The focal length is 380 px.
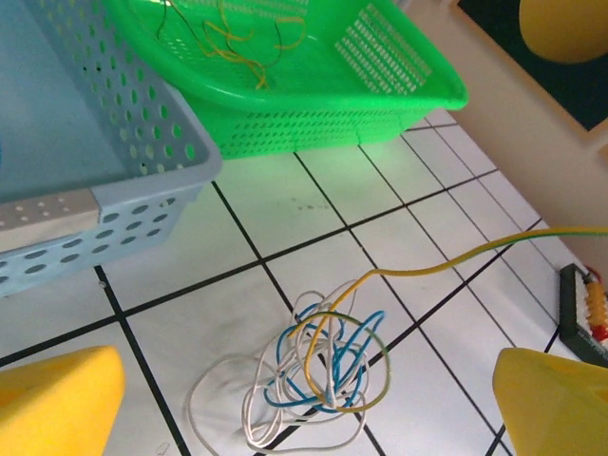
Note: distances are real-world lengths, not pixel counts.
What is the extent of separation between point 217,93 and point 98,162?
0.345 ft

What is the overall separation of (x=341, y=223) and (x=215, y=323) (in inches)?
6.01

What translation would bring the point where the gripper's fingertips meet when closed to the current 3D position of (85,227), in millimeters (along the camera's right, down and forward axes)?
(-85, -35, 50)

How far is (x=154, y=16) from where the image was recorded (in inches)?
14.16

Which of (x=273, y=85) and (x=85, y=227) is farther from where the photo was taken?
(x=273, y=85)

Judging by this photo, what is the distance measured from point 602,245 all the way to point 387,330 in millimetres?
498

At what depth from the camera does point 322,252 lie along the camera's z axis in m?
0.304

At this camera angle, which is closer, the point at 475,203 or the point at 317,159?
the point at 317,159

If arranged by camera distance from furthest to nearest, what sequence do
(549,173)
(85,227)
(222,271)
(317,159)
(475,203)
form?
(549,173) → (475,203) → (317,159) → (222,271) → (85,227)

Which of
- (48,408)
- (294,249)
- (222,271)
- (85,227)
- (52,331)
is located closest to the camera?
(48,408)

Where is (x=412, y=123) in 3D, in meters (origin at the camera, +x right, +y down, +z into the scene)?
(0.123, -0.119, 0.417)

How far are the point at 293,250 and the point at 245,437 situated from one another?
134 millimetres

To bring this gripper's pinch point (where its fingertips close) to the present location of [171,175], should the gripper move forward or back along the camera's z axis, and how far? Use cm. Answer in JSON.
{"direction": "forward", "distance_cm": 7.1}

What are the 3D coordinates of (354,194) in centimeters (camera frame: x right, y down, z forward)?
(5.2, -3.5, 37.0)

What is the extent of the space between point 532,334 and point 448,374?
0.493 feet

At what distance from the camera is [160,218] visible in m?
0.200

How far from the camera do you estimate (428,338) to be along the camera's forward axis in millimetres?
307

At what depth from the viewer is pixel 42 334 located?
0.591 ft

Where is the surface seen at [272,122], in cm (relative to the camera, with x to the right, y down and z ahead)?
(-2.1, -7.6, 26.5)

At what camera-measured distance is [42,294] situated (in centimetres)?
19.0

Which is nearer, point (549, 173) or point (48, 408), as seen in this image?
point (48, 408)

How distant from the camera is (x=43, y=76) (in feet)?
0.861

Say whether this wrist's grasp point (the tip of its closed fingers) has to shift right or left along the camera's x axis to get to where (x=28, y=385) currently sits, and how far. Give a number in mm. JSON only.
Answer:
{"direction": "left", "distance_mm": 54}

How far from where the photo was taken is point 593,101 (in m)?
0.555

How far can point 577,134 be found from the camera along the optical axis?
57.5 cm

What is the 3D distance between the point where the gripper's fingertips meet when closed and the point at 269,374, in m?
0.143

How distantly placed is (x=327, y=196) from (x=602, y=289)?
392 mm
